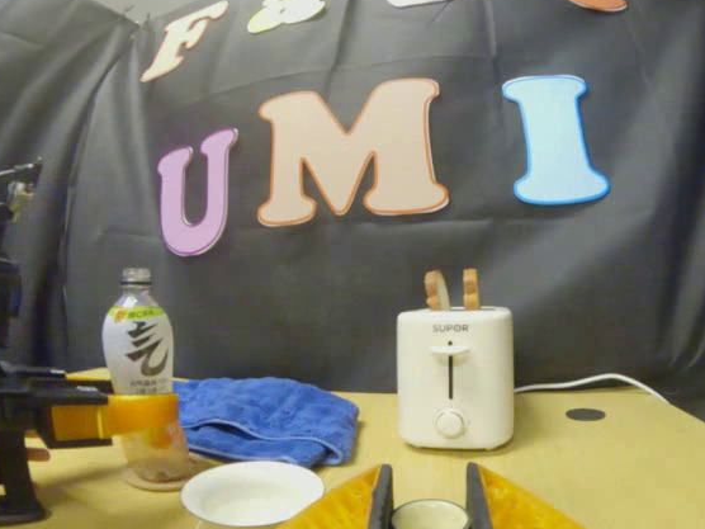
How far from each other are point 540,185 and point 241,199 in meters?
0.67

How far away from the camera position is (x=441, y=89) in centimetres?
81.1

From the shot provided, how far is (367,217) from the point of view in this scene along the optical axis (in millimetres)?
839

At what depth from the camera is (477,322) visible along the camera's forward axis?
0.44m

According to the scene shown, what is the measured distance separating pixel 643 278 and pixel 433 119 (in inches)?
22.68

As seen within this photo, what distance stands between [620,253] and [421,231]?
0.40 meters

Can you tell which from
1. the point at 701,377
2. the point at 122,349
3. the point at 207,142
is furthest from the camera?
the point at 207,142

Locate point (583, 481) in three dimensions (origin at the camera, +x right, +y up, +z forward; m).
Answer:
(0.216, -0.238, 0.292)

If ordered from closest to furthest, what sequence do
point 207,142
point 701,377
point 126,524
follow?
1. point 126,524
2. point 701,377
3. point 207,142

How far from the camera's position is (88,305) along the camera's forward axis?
1006mm

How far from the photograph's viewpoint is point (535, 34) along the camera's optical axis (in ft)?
2.52

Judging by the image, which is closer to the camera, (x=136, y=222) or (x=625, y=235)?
(x=625, y=235)

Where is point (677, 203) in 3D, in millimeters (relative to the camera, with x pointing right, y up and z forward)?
(646, 165, 624)

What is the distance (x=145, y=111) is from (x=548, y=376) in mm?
1420

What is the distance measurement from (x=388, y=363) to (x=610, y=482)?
0.56 m

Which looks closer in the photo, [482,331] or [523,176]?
[482,331]

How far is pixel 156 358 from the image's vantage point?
0.35m

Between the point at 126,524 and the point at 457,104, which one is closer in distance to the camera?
the point at 126,524

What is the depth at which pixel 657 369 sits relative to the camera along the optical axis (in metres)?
0.62

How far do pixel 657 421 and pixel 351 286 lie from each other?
24.98 inches

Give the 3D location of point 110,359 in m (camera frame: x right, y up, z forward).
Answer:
(-0.239, -0.093, 0.334)

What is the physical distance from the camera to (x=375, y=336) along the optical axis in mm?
823

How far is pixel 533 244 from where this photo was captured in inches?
29.30
